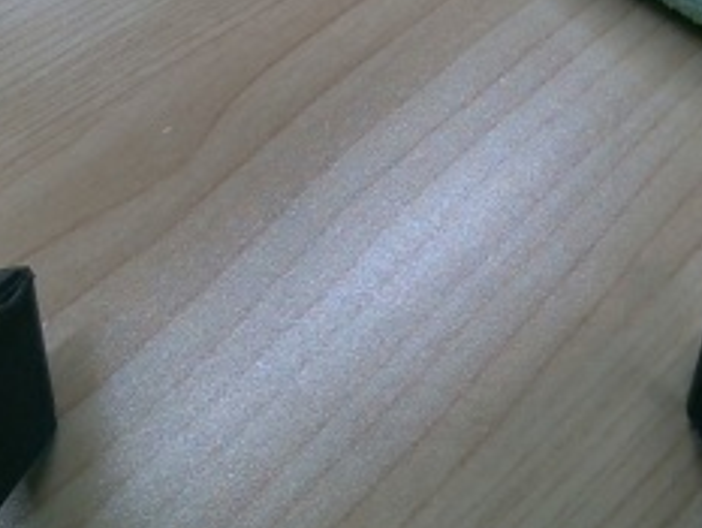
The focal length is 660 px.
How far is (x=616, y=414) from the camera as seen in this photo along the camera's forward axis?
97 mm

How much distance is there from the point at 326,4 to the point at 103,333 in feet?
0.250

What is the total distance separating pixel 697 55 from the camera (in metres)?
0.128

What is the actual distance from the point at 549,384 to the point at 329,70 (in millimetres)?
68

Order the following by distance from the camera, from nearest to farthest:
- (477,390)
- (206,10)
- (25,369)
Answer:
(25,369) < (477,390) < (206,10)

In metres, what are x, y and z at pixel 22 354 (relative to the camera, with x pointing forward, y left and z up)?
(0.075, 0.039, -0.011)

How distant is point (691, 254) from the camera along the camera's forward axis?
10.9 cm

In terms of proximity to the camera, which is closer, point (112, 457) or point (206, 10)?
point (112, 457)

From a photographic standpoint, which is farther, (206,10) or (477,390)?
(206,10)

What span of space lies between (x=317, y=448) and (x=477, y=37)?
8.3cm

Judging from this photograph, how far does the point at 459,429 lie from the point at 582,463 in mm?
18

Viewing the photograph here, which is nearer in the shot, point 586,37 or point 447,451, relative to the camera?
point 447,451

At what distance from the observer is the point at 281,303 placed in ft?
0.335

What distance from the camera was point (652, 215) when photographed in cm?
11.2

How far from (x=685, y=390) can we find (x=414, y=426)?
4.2cm

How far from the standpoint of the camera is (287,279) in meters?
0.104

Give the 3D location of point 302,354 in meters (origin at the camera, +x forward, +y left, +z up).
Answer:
(0.099, 0.007, -0.014)

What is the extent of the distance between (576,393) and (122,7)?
0.356ft

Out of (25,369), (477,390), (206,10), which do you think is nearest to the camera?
(25,369)

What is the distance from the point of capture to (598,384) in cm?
9.9

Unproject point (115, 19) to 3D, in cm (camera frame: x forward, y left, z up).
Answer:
(12.6, 4.5, 4.7)

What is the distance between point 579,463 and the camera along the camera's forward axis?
0.094 meters

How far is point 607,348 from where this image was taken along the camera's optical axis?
0.332 feet
